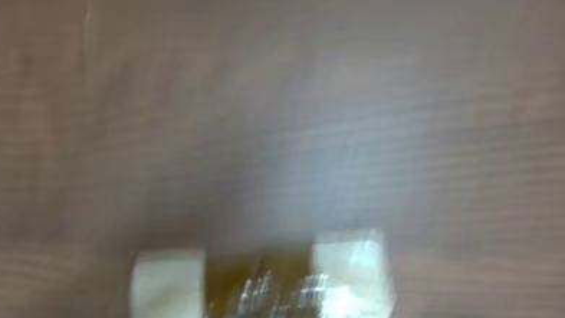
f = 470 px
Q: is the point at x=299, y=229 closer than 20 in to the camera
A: Yes
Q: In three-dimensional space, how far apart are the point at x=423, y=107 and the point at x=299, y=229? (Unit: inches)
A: Best guess: 4.5 in.
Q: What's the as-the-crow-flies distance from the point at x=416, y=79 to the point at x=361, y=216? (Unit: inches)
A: Approximately 3.8 in.
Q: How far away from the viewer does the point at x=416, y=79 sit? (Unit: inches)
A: Somewhere near 12.2 in.
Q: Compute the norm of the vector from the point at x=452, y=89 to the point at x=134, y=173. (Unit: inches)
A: The distance is about 8.4 in.
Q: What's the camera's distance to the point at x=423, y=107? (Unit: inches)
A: Its depth is about 12.1 in.
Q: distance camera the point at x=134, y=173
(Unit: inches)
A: Its depth is about 11.6 in.
